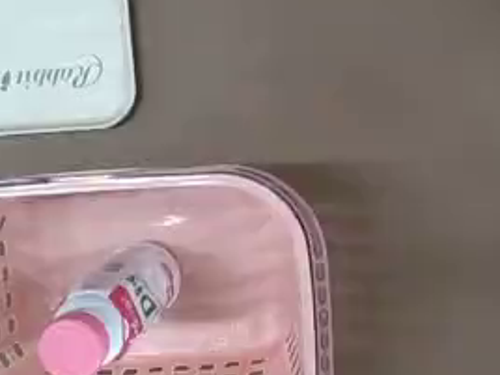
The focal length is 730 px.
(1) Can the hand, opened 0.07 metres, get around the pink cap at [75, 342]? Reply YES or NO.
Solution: YES
